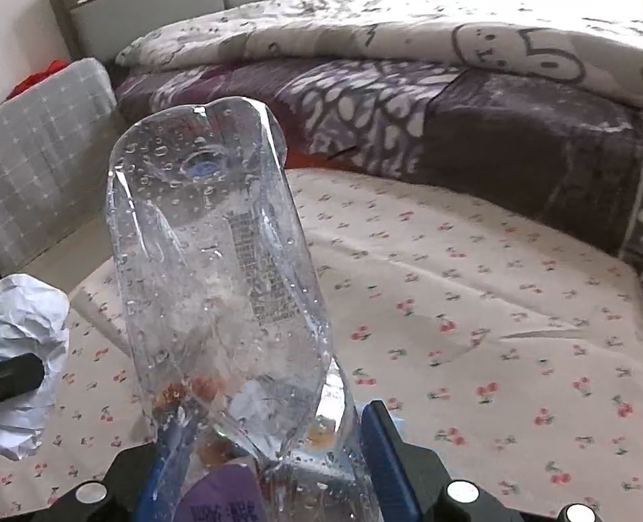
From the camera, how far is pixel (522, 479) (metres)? 0.205 m from the camera.
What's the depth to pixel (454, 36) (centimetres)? It's 55.1 cm away.
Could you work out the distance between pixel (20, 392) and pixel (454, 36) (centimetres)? 67.1 cm or so.
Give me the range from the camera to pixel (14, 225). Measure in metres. About 1.070 m from the camera.
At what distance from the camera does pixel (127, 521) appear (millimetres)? Close to 62 mm.
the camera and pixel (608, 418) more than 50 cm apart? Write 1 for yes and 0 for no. 0
